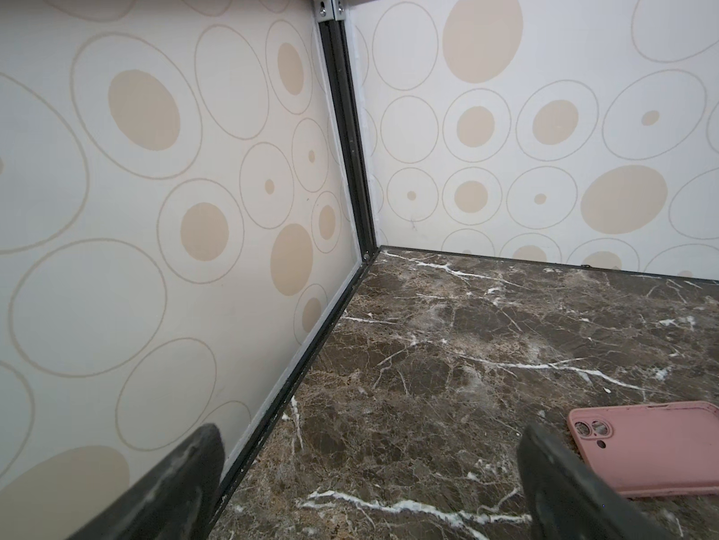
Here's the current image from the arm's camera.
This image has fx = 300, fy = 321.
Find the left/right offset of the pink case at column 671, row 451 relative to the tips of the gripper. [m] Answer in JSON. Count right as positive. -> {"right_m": 0.292}
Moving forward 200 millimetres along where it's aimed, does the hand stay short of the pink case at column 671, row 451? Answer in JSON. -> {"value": false}
